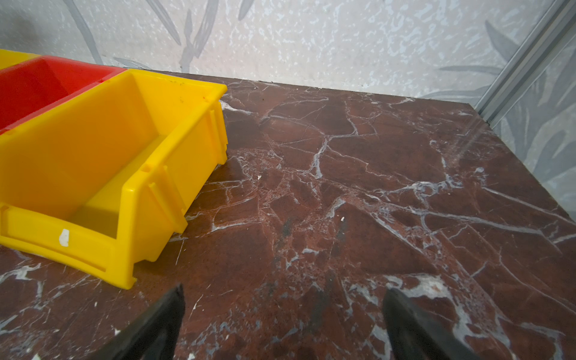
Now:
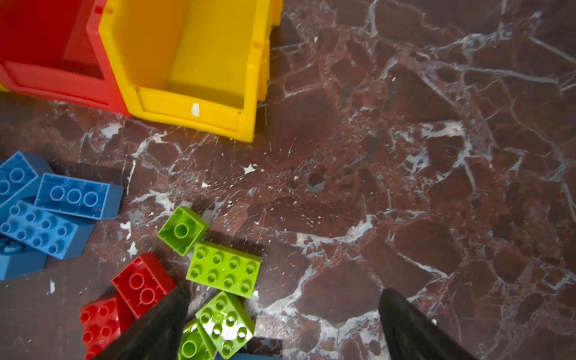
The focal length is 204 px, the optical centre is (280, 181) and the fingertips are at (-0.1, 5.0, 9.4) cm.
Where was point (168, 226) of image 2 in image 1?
out of view
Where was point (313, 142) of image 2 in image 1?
[232, 293]
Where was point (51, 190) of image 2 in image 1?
out of view
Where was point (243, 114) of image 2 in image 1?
[115, 246]
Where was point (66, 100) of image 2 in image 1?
out of view
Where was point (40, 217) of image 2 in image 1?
out of view
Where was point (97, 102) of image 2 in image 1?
out of view
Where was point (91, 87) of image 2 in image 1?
out of view
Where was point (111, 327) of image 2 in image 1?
out of view
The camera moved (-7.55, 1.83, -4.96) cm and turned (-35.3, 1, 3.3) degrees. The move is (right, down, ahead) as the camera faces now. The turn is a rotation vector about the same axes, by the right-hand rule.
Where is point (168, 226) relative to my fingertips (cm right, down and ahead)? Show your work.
Match in image 1: out of view, so can't triangulate
Estimated depth ≈ 19.7 cm
Right of the camera ≈ -10.8 cm
Down from the camera ≈ 4.1 cm
From the fingertips = (right, down, depth) - fingertips = (-10.8, 4.1, 19.7) - (-0.1, 5.0, 9.4) = (-10.7, -0.9, 10.3) cm
Between the fingers? no
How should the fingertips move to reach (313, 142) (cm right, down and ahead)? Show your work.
Match in image 1: (232, 293)
Lens distortion: small
Corrected for the turn = (232, 293) rotated by (35.3, -1, -3.3) degrees = (237, 160)
Parallax in x = 237 - 313 = -76 px
Pixels from centre = 237 - 280 = -43 px
Depth = (focal length × move right - pixels from centre × move ahead) / parallax = (204 × (-7.55) - (-43) × (-4.96)) / (-76) = (-1540.2 - 213.28) / (-76) = -1753.48 / (-76) = 23.1 cm
Right of the camera ≈ 3.7 cm
Down from the camera ≈ -4.2 cm
From the fingertips = (right, down, depth) - fingertips = (3.7, -4.2, 23.1) - (-0.1, 5.0, 9.4) = (3.8, -9.2, 13.7) cm
Between the fingers? no
